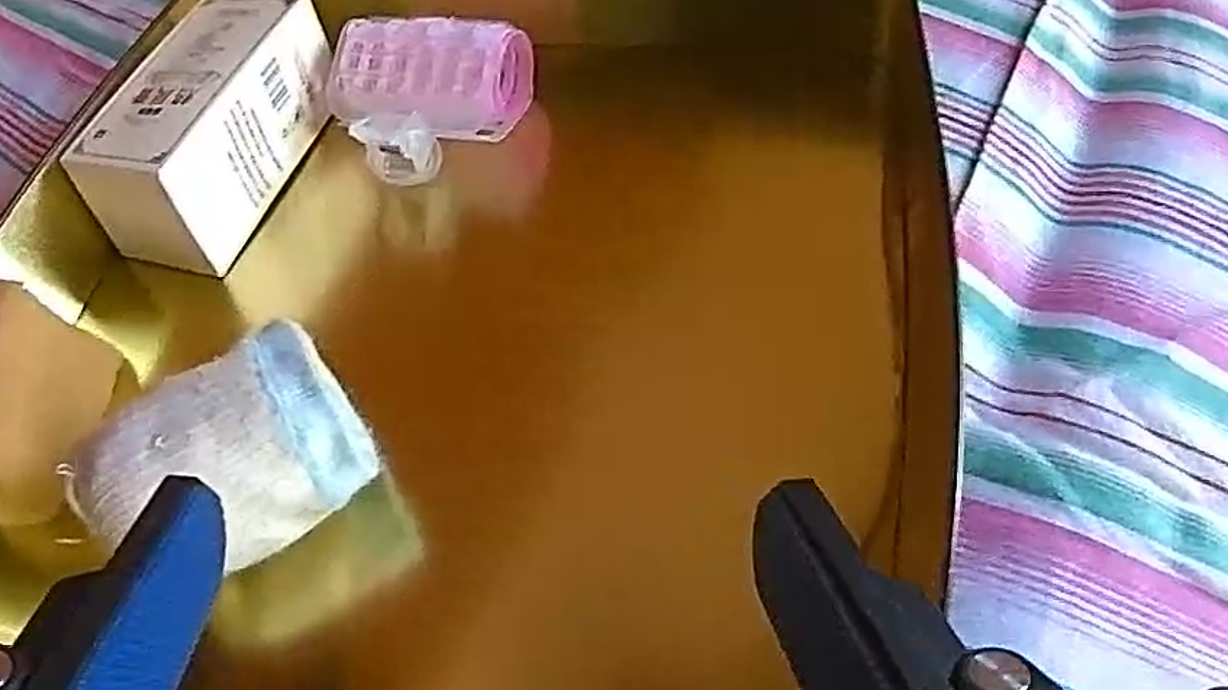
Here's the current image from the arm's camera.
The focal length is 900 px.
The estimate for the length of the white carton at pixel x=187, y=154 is 11.1 centimeters.
